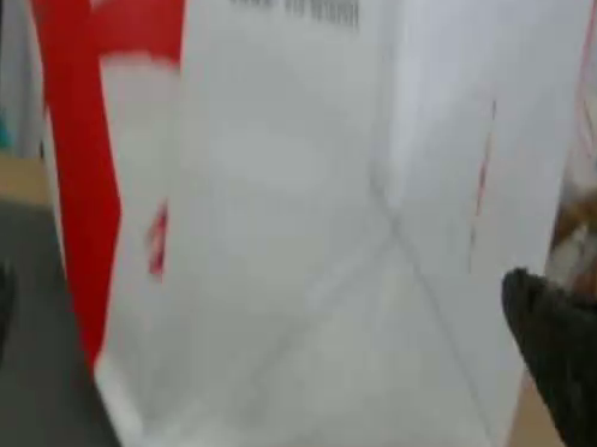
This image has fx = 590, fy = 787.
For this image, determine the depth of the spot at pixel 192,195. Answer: Approx. 227 mm.
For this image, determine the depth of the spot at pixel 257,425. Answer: Approx. 242 mm.
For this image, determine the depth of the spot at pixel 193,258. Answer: Approx. 229 mm.
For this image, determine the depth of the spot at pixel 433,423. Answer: Approx. 275 mm.
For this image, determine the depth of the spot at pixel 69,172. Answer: Approx. 240 mm.
